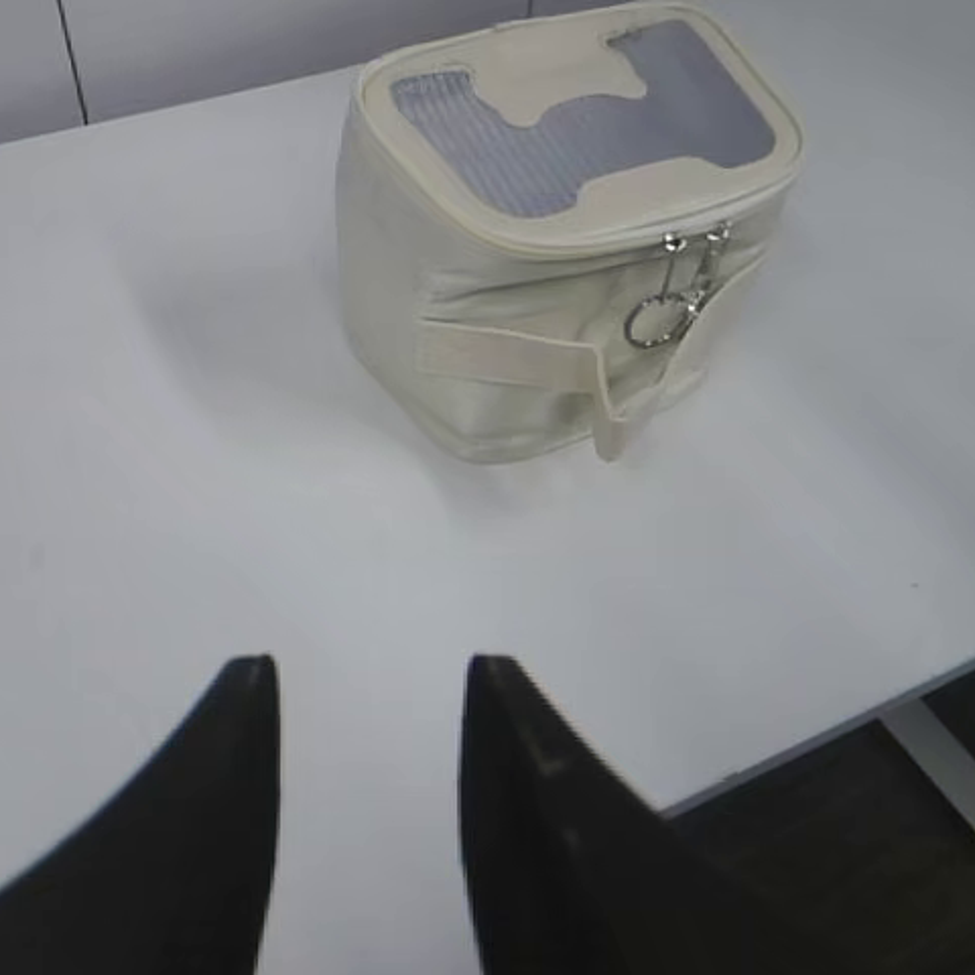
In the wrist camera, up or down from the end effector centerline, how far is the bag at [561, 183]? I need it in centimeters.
3.3 cm up.
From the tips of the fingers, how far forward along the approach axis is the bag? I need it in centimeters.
31.3 cm.
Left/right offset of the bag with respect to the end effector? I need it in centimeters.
8.1 cm to the right.
